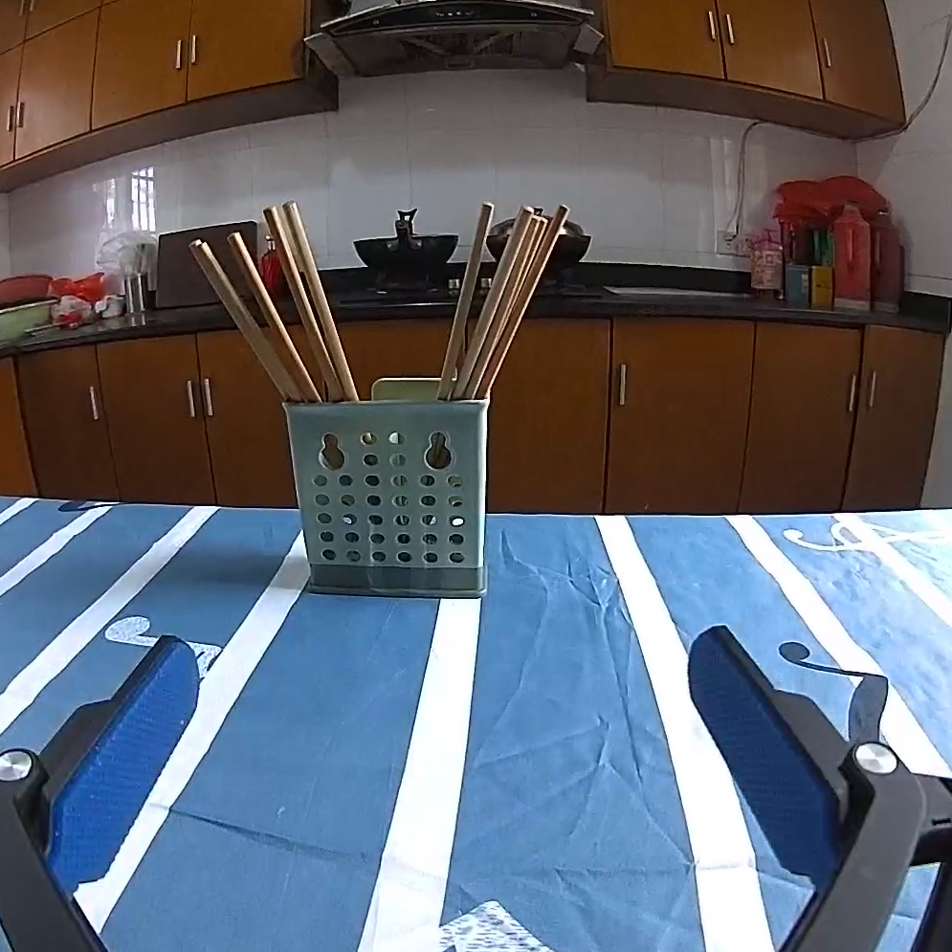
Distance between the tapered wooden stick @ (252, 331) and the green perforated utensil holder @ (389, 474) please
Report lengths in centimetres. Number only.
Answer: 12.8
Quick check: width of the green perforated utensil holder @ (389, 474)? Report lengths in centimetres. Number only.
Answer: 12.8
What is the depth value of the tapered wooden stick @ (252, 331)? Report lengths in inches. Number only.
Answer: 13.4
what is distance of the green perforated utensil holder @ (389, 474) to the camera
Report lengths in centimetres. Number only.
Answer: 38.6
